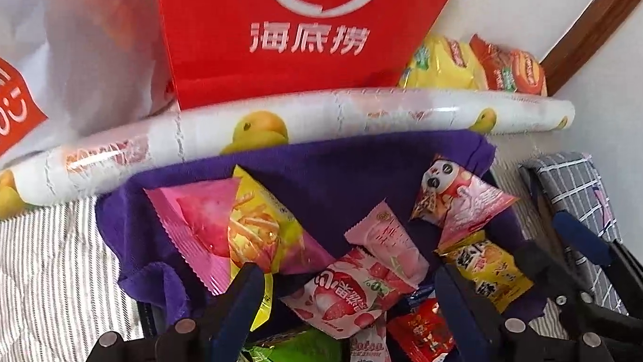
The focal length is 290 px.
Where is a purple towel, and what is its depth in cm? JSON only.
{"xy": [329, 184], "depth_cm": 24.9}
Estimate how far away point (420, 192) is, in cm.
25.7
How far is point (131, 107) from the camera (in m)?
0.189
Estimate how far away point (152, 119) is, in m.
0.172
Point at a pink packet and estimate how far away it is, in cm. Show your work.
Pixel: (379, 233)
Edges: (364, 218), (420, 282)
Size in pixels = √((420 - 364)² + (282 - 218)²) = 85 px
True size ≈ 6.7 cm
Distance = focal length × true size / size in pixels = 290 × 6.7 / 85 = 22.9 cm
